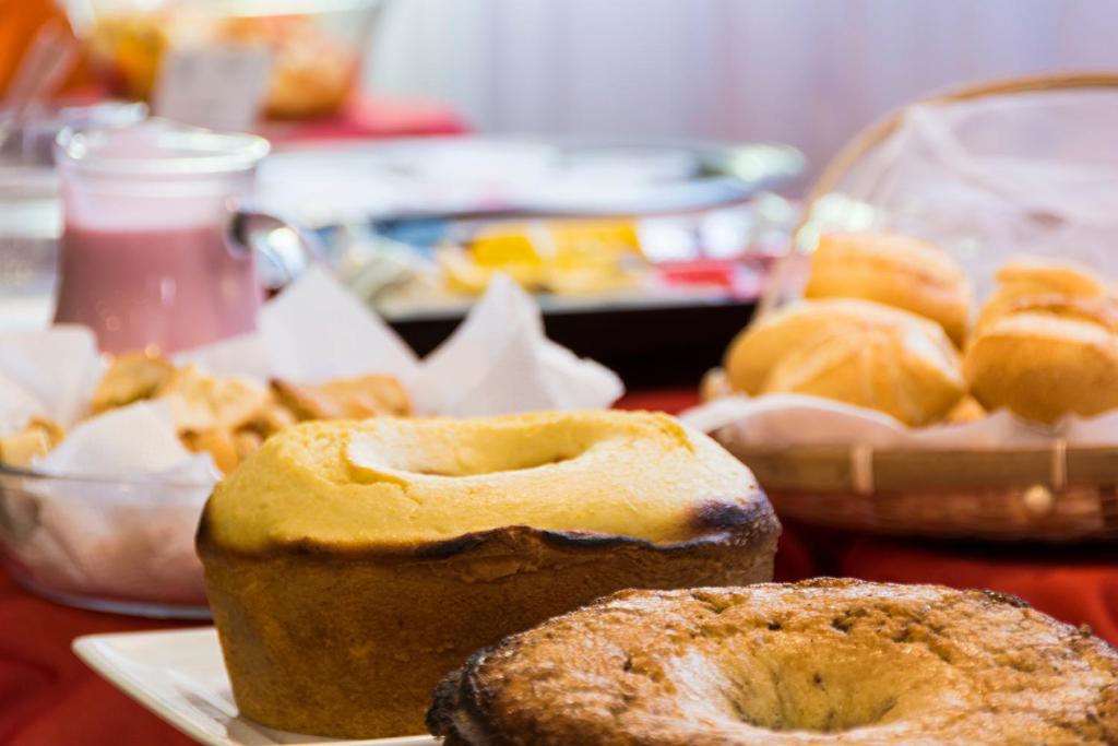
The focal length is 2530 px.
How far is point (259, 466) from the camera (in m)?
1.011
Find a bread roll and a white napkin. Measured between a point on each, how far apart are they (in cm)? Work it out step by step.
Bread roll: at (851, 358), depth ≈ 132.8 cm
White napkin: at (508, 365), depth ≈ 129.1 cm
Offset across the image ≈ 18.0 cm
Depth offset = 132.8 - 129.1 = 3.7 cm
Distance = √(offset across the image² + depth offset²) = √(18.0² + 3.7²) = 18.4 cm
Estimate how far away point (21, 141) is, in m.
1.719
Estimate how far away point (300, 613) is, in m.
0.980
